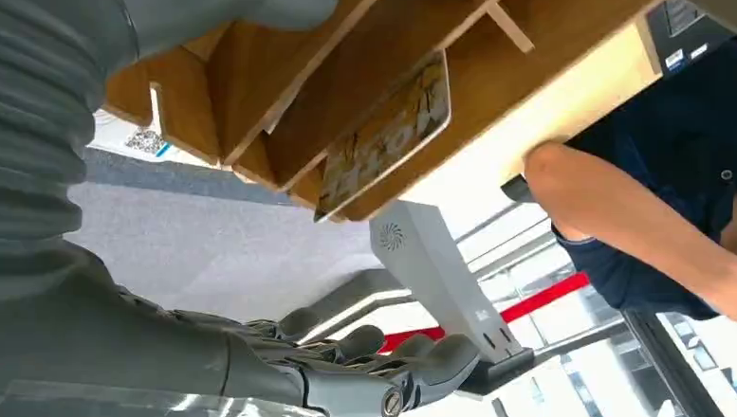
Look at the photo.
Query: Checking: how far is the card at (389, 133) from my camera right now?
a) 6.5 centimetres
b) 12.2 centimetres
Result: b
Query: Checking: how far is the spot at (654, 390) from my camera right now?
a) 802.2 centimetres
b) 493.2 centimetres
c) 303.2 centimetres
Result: c
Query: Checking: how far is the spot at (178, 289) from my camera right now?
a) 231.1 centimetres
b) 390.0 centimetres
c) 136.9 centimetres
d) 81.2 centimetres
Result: a
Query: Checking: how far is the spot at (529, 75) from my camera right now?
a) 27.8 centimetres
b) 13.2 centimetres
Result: b
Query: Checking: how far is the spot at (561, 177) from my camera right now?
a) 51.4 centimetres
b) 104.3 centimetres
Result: a
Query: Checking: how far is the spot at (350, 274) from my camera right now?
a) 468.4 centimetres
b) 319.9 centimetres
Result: b
